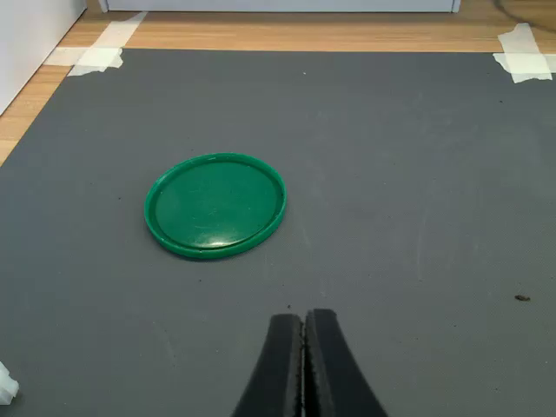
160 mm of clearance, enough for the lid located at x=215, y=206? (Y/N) Y
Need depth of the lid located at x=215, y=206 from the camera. 327 mm
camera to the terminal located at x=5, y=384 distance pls 242 mm
